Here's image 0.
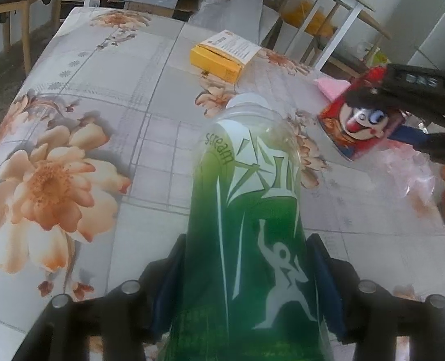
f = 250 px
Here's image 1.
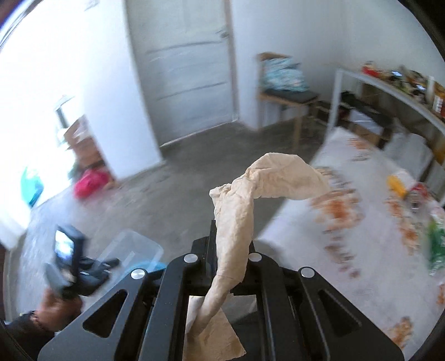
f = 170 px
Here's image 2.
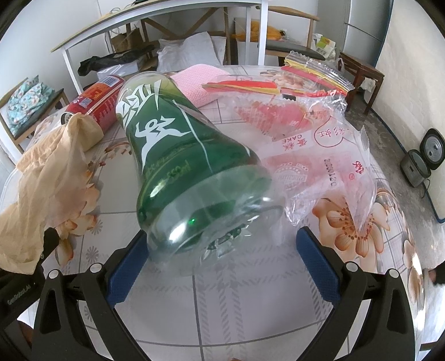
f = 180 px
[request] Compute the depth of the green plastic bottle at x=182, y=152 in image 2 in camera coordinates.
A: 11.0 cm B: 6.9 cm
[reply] B
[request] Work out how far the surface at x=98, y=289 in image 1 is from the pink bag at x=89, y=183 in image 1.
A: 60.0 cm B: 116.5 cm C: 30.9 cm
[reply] B
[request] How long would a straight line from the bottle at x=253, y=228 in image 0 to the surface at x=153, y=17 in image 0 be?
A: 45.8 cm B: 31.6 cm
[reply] A
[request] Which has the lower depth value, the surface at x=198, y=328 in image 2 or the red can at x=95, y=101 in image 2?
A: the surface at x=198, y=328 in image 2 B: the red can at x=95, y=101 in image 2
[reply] A
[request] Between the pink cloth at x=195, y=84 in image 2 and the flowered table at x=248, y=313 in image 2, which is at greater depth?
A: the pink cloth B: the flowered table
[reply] A
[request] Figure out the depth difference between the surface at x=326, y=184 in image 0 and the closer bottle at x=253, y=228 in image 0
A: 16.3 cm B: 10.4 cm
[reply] A
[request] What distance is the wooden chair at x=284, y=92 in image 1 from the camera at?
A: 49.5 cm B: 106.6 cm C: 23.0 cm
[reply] B
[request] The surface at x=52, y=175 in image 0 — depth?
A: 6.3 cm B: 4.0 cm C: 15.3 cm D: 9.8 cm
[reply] C
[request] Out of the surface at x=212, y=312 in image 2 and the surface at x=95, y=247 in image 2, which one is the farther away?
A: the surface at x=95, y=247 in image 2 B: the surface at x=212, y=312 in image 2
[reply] A
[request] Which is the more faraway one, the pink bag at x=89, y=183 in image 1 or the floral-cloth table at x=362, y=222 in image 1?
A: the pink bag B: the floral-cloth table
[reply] A
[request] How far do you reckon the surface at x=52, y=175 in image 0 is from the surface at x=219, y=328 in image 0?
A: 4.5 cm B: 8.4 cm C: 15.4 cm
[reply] C
